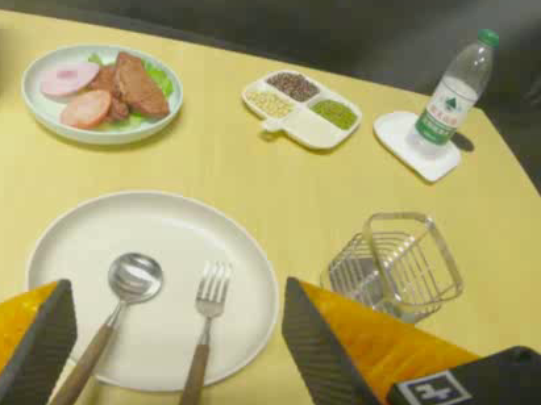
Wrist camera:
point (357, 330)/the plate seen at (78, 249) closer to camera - Point (357, 330)
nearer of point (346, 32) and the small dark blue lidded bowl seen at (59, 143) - Small dark blue lidded bowl not visible
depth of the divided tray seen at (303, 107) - 616 mm
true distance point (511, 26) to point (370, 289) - 812 mm
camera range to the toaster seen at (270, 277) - Toaster not found
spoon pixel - (108, 325)
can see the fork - Yes
